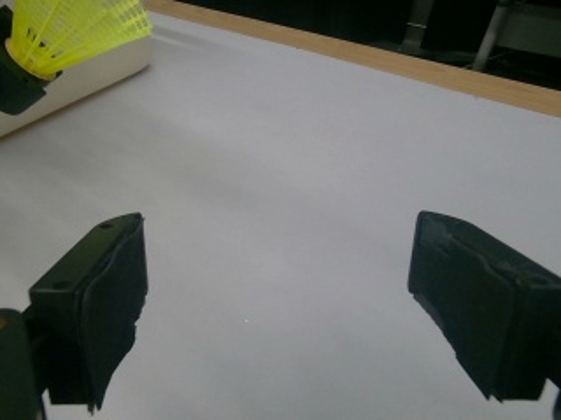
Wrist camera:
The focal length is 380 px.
3D distance between point (158,144) and point (333,123) (centimeters): 15.3
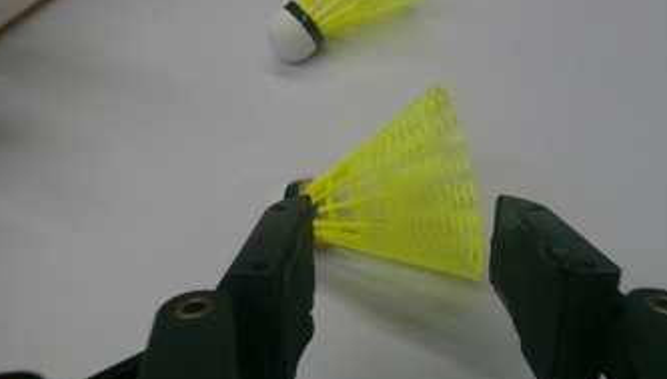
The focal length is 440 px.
3D distance between point (509,353) and point (615,93) (centimeters): 13.3
